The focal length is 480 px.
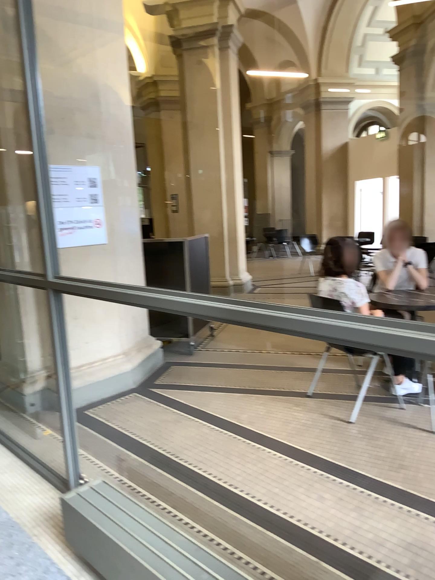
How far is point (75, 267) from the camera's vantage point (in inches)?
146

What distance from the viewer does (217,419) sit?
3.36 m

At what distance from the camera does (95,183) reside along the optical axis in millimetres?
3803

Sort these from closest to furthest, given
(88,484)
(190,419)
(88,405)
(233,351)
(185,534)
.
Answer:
(185,534) → (88,484) → (190,419) → (88,405) → (233,351)

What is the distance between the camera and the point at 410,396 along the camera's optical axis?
11.4 ft

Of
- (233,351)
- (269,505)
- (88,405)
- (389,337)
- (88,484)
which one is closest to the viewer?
(389,337)

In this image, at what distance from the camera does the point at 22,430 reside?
10.8 feet

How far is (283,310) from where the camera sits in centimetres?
133

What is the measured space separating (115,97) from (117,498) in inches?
129

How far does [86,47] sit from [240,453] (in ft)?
10.3

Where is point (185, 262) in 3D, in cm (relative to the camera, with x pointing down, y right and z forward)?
(-26, -33, 487)

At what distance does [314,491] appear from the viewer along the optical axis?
8.09ft

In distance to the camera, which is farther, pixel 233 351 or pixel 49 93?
pixel 233 351

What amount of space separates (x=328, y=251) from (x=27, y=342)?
236 cm

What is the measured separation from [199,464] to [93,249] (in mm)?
1895

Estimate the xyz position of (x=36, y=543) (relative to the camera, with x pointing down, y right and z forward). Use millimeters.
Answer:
(1140, -813, 2148)

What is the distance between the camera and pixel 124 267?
416 cm

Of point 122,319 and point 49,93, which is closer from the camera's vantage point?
point 49,93

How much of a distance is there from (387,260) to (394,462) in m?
1.87

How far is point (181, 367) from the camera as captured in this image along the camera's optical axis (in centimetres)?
447

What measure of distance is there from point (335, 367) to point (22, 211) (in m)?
2.89

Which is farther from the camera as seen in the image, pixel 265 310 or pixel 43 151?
pixel 43 151

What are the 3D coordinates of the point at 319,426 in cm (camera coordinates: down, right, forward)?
(91, 67, 318)
